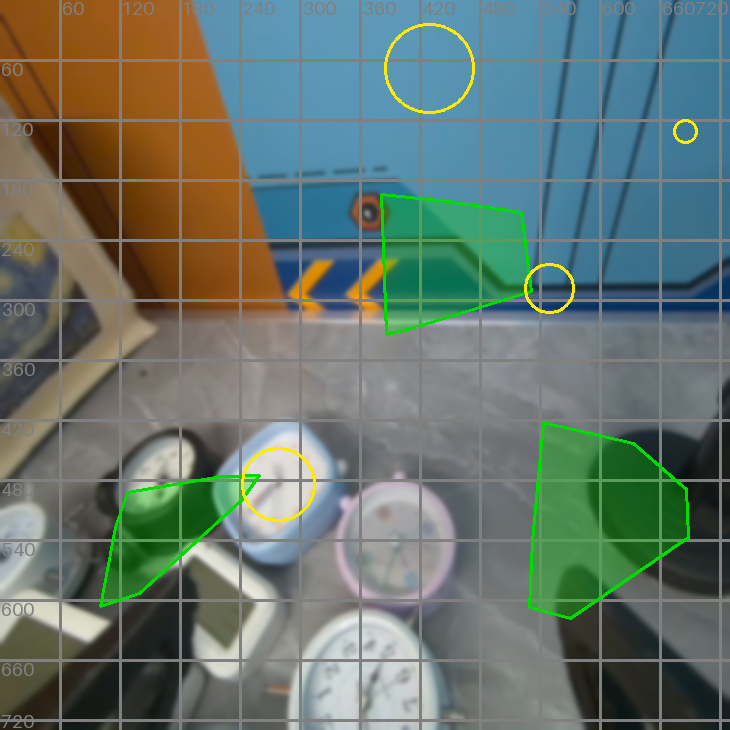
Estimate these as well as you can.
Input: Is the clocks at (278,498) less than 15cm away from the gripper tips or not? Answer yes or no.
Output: no
